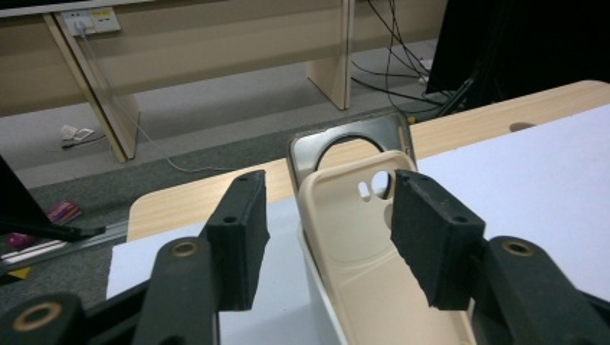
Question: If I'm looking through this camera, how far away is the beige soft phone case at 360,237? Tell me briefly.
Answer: I'd say 0.178 m.

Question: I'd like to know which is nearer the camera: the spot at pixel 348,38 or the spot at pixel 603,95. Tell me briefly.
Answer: Closer: the spot at pixel 603,95

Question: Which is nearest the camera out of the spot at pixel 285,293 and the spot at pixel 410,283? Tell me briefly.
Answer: Pretty sure it's the spot at pixel 410,283.

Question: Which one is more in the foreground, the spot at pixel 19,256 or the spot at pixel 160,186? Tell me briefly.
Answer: Pretty sure it's the spot at pixel 19,256.

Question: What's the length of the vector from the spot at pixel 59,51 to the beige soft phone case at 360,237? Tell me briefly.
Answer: About 1.555 m apart.

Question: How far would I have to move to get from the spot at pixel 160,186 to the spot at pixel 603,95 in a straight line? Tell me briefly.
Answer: I get 1.467 m.

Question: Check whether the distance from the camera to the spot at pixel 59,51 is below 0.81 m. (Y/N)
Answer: N

